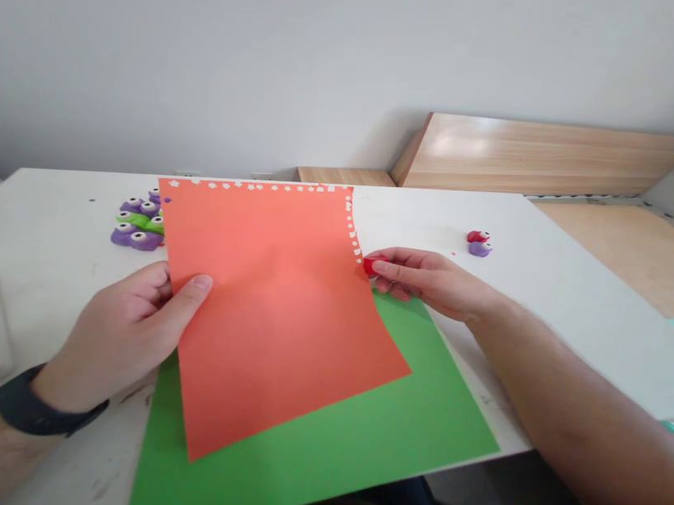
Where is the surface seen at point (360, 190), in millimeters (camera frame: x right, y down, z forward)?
(46, -164, 499)

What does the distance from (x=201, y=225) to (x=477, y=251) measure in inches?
16.10

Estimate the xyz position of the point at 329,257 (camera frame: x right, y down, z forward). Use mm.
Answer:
(-10, 7, 307)

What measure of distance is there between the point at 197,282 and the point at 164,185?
115 millimetres

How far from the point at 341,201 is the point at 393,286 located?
15.9cm

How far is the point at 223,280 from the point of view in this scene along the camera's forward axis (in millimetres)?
240

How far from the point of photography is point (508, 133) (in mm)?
981

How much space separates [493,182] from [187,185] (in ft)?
4.242

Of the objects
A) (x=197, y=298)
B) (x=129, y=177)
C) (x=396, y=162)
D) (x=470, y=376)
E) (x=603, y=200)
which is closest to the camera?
(x=197, y=298)

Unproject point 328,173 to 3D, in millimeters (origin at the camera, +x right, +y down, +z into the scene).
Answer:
(-35, -431, 1012)

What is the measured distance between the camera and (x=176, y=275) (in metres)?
0.217

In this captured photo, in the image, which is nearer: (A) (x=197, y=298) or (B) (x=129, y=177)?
(A) (x=197, y=298)

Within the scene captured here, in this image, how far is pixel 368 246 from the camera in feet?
1.452

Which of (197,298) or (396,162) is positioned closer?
(197,298)

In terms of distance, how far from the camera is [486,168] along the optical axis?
1.090 m

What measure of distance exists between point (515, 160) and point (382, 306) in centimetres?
118.1

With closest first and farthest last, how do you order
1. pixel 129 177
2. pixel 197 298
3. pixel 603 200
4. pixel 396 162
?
pixel 197 298 → pixel 129 177 → pixel 396 162 → pixel 603 200

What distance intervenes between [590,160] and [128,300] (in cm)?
166.8

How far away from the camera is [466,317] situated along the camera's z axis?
29.1cm

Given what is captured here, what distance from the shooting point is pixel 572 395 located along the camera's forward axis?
24.9 centimetres

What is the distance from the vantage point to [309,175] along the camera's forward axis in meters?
0.976

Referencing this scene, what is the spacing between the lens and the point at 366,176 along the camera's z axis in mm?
1058
